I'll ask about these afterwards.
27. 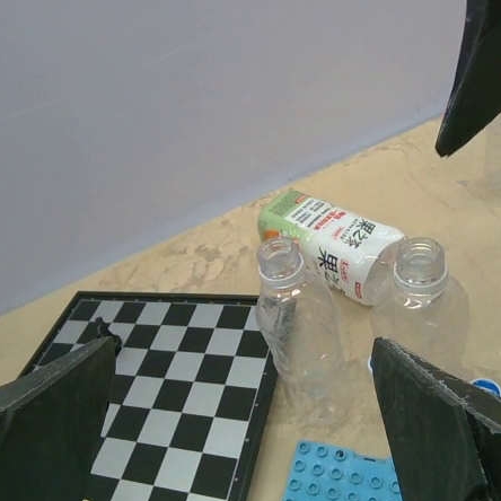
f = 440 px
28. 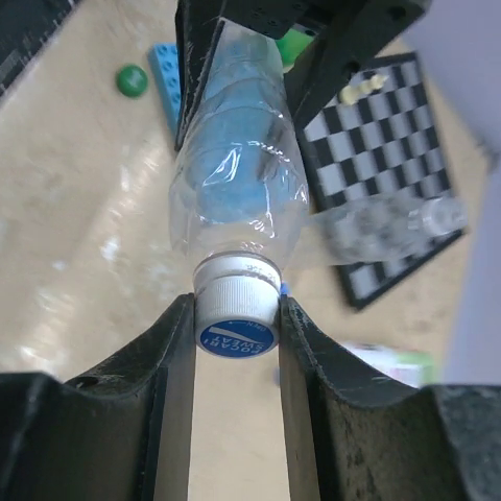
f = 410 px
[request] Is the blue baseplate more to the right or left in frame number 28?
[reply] left
